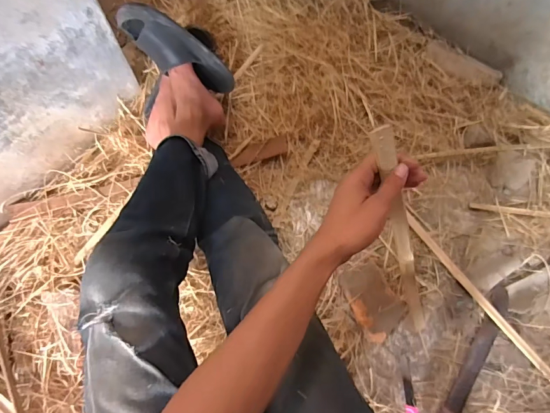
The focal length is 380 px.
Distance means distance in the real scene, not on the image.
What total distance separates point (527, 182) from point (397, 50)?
473 millimetres

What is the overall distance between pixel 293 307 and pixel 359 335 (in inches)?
18.81

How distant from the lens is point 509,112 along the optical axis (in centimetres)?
100.6

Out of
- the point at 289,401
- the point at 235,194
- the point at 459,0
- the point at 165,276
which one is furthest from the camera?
the point at 459,0

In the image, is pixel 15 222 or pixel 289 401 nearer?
pixel 289 401

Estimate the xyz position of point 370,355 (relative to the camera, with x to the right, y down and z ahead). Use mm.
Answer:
(197, 310, 785)

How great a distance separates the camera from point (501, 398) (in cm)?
75.0

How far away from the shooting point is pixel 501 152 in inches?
35.53

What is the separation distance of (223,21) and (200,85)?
268 mm

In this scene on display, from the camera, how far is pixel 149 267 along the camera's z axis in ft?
1.723

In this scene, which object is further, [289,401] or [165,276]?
[165,276]

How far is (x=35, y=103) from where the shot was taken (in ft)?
2.454

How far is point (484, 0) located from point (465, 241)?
0.602 meters

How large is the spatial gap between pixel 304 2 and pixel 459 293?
0.875 m

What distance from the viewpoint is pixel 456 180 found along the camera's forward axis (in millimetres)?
936

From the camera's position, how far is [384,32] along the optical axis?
1059 mm

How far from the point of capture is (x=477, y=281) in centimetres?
84.1

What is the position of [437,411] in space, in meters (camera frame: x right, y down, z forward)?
(0.318, 0.401, 0.742)

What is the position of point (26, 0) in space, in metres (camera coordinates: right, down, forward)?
(-0.405, -0.336, 0.617)

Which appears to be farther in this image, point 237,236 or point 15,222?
point 15,222

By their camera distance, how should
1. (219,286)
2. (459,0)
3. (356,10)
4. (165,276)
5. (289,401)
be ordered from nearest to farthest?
(289,401) < (165,276) < (219,286) < (459,0) < (356,10)

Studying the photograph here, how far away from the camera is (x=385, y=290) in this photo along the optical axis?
0.790 m
